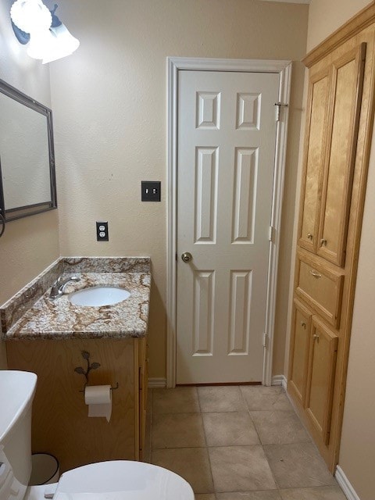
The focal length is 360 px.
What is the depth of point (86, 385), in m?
1.49
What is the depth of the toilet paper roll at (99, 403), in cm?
141.6
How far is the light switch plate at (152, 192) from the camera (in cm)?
217.4
